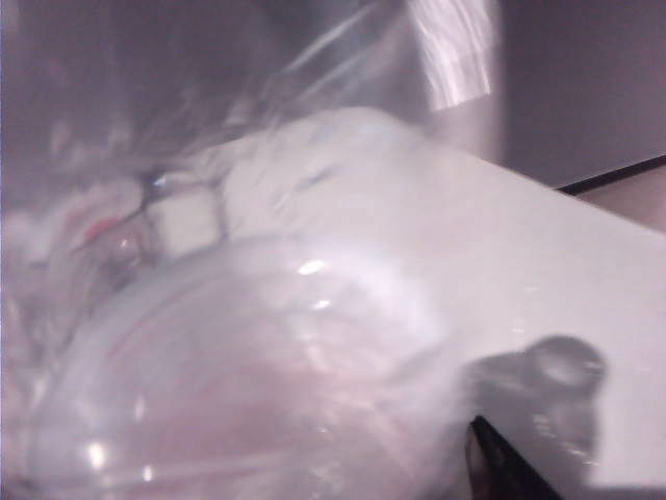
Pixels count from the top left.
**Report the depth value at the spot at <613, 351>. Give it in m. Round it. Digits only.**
0.23

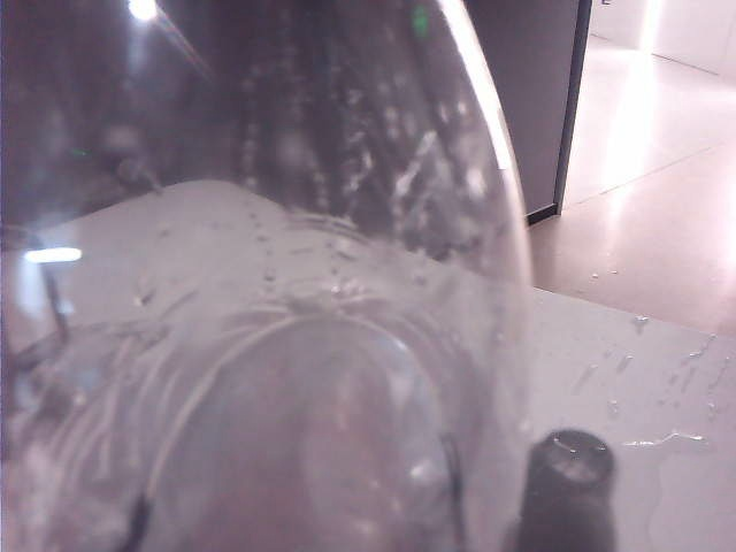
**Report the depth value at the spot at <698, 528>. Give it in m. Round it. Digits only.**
0.21

